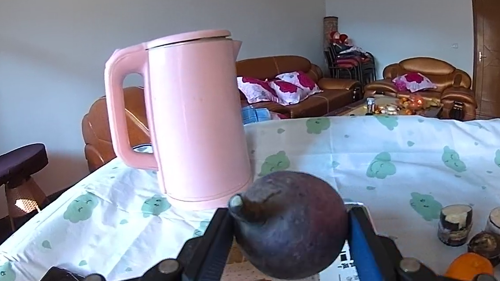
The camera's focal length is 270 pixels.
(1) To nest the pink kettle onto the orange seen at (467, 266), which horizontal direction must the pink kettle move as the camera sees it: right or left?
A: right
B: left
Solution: A
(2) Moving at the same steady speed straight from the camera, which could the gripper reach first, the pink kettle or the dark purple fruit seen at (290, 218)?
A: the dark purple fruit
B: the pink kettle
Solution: A
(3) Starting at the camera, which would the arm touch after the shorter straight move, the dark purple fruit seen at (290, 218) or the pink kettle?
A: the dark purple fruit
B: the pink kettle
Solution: A
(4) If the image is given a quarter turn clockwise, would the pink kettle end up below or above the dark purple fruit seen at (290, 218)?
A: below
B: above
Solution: B
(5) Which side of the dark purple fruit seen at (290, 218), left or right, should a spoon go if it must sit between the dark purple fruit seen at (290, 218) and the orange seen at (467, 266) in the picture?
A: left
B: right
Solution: B
